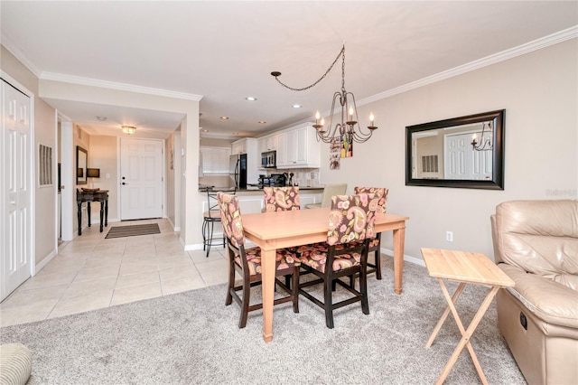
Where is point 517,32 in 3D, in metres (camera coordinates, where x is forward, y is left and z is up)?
(2.26, -1.96, 1.37)

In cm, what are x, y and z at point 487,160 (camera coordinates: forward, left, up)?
(276, -208, 34)

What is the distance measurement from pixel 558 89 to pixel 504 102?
388 mm

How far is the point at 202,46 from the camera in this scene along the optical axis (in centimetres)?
247

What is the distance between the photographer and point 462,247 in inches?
118

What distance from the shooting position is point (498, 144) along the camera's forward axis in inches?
105

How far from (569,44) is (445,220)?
1.90 metres

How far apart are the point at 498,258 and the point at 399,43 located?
6.44ft

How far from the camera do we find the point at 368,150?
412cm

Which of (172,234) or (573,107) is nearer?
(573,107)

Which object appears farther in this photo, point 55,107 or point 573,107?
point 55,107

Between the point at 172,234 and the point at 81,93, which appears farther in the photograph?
the point at 172,234

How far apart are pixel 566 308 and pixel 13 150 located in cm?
429

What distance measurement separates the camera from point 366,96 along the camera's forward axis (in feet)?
13.0

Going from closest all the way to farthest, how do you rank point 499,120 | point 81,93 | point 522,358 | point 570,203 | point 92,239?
point 522,358 → point 570,203 → point 499,120 → point 81,93 → point 92,239

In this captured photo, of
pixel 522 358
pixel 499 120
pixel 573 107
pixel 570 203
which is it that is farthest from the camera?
pixel 499 120

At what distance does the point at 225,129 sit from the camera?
262 inches

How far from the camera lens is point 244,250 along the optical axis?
1.95 metres

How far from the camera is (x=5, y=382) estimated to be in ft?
3.08

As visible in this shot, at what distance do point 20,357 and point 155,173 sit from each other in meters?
6.29

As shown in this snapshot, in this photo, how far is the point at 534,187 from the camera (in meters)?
2.46

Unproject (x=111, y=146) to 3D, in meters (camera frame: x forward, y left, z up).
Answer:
(6.34, 4.27, 1.10)

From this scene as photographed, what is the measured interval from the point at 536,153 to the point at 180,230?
522 centimetres
